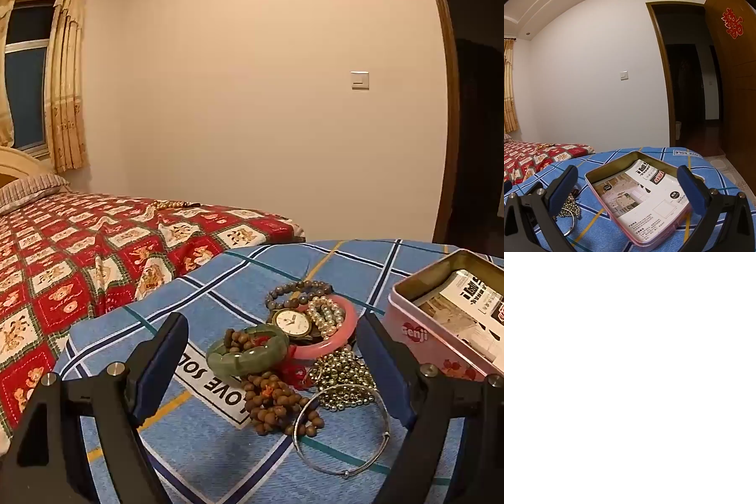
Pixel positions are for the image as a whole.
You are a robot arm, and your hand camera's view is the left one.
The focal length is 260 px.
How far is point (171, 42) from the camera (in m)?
1.289
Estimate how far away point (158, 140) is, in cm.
168.4
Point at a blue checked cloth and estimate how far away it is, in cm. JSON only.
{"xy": [201, 453], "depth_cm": 11.8}
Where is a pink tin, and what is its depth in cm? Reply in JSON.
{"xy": [457, 360], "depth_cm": 13.8}
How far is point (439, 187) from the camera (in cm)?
104.3
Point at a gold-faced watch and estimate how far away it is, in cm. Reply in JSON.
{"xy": [291, 322], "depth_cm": 21.9}
